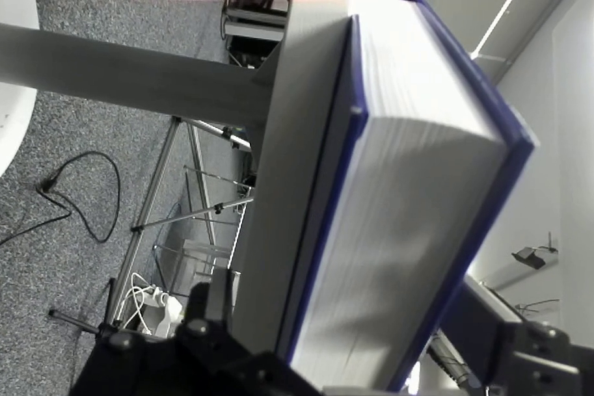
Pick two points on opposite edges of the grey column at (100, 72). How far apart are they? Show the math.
Physical size ≈ 8.6 cm
Opposite edges: (96, 99), (106, 42)
Apparent size = √((106 − 96)² + (99 − 42)²) = 58 px
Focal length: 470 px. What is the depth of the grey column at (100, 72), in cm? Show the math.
Distance from the camera = focal length × physical size ÷ apparent size = 470 × 8.6 ÷ 58 = 69.7 cm
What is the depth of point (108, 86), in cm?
70.2
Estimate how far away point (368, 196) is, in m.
0.127
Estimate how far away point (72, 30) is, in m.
1.189
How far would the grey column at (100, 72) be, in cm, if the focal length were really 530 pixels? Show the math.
Distance from the camera = focal length × physical size ÷ apparent size = 530 × 8.6 ÷ 58 = 78.6 cm
